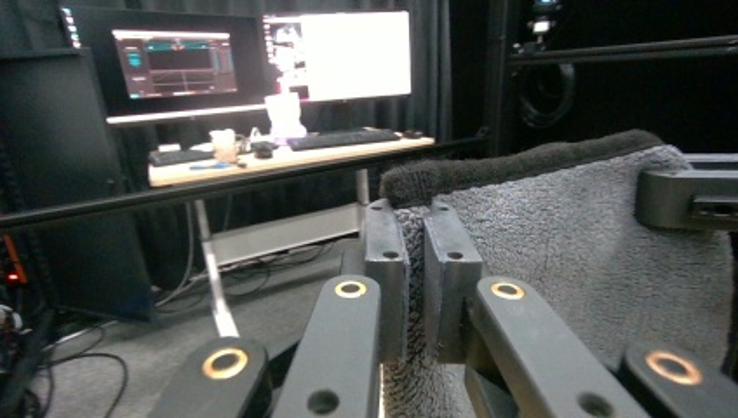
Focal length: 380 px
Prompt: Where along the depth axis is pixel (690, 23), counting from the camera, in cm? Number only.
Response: 101.7

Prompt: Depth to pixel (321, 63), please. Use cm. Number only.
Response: 158.5

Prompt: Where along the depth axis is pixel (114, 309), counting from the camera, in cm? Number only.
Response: 148.4

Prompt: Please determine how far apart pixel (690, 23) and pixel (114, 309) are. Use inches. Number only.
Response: 84.0

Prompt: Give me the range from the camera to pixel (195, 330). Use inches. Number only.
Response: 62.6

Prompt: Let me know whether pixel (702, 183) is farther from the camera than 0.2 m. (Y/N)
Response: N

